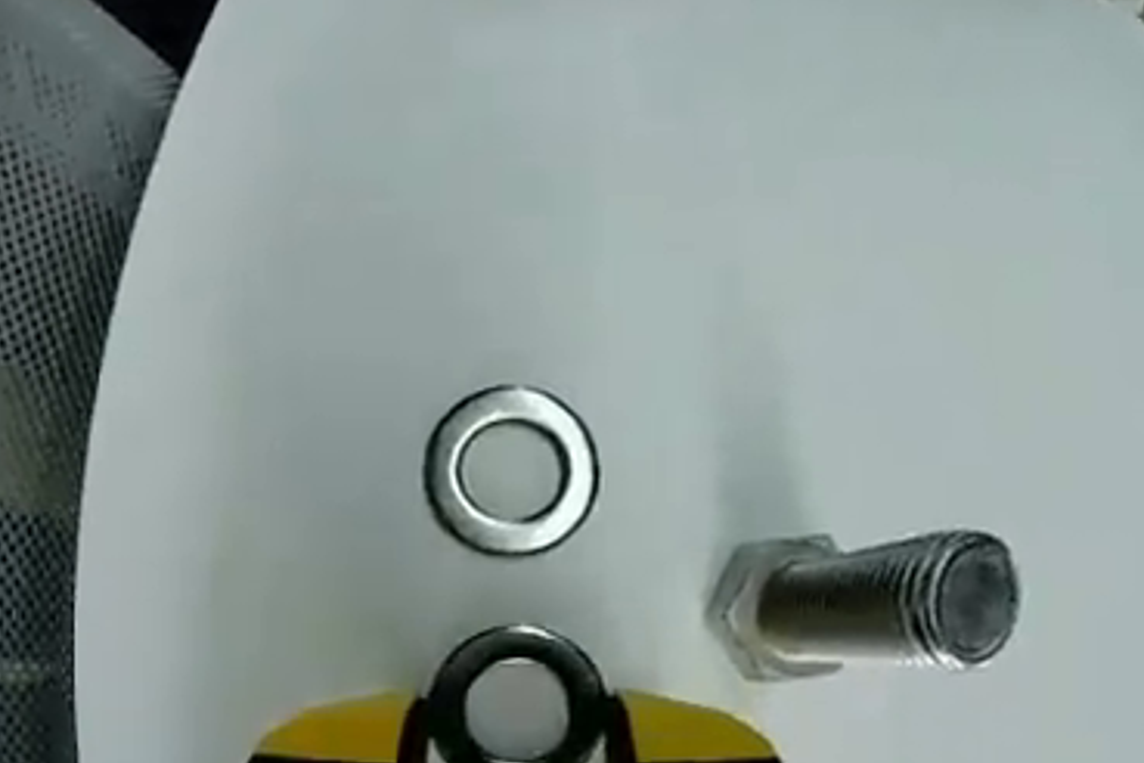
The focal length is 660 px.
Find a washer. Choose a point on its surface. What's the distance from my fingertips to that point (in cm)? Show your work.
Where the fingertips would meet: at (541, 677), depth ≈ 12.8 cm
Washer: at (513, 401), depth ≈ 14.1 cm
Forward = object depth - fingertip depth = 14.1 - 12.8 = 1.3 cm
Right of the fingertips ≈ -0.6 cm
Down from the fingertips ≈ -5.7 cm
Distance = sqrt(forward^2 + right^2 + down^2) = sqrt(1.3^2 + (-0.6)^2 + (-5.7)^2) = 5.9 cm
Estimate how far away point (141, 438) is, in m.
0.141
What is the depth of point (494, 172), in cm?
16.1
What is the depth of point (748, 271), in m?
0.151
